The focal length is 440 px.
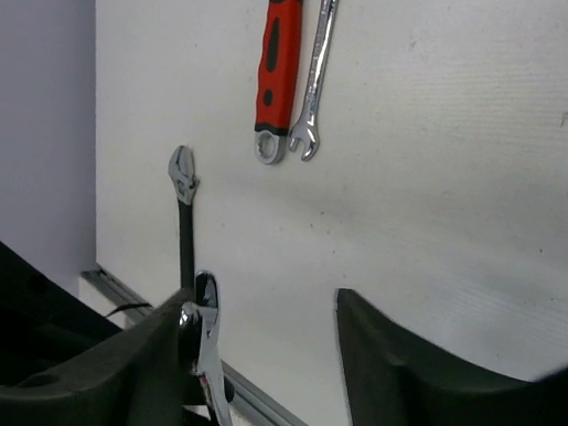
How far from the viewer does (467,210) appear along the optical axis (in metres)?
0.259

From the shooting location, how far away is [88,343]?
15.1 centimetres

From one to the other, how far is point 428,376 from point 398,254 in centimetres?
22.7

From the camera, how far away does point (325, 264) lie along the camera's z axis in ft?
1.121

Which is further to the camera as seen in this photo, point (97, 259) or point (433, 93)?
point (97, 259)

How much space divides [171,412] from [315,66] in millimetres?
282

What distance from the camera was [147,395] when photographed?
90mm

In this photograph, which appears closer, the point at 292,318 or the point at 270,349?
the point at 292,318

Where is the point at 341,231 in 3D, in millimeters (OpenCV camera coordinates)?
(43, 14, 329)

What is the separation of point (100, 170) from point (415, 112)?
538 mm

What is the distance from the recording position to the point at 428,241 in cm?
27.7

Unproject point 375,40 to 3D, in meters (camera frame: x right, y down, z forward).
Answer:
(0.061, -0.116, 0.298)

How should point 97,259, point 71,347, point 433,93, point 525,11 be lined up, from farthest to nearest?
1. point 97,259
2. point 433,93
3. point 525,11
4. point 71,347

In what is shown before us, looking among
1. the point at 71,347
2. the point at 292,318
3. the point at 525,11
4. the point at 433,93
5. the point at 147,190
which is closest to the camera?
the point at 71,347

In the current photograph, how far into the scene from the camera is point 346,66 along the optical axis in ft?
1.037

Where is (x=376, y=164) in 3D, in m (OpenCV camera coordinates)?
(0.063, -0.033, 0.302)

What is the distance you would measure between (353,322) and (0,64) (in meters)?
0.697

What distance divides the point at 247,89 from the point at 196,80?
8.7 cm

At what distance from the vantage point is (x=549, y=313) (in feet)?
0.750

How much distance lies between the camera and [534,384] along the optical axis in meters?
0.043

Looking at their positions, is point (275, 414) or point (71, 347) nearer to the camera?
point (71, 347)

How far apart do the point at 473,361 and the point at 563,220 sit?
97mm

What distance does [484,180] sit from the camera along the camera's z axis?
0.250 metres
